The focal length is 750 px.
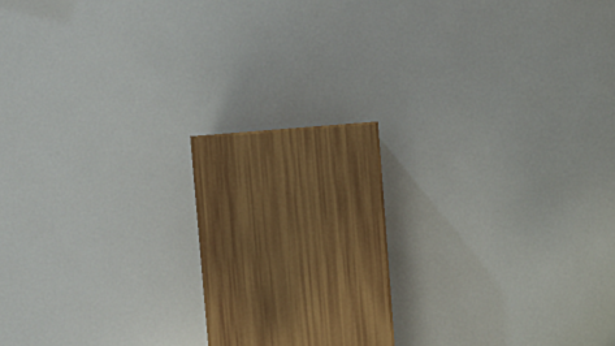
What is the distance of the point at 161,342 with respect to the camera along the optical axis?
188 millimetres

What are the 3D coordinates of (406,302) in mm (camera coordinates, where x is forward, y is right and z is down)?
(187, 25, 32)

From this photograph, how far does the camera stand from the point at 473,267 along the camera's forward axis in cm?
18.6

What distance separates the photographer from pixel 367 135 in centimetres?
15.3

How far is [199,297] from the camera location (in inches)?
7.38

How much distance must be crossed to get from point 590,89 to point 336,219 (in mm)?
77

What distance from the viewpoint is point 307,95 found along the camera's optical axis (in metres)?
0.184

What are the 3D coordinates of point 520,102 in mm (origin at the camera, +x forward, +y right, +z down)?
(184, 53, -18)

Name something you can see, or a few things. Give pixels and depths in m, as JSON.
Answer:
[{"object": "block", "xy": [297, 262], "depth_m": 0.155}]

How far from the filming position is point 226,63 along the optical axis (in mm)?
184

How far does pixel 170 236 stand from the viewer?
18.7 cm

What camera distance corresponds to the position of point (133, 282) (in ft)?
0.615

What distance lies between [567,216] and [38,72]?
13.6cm
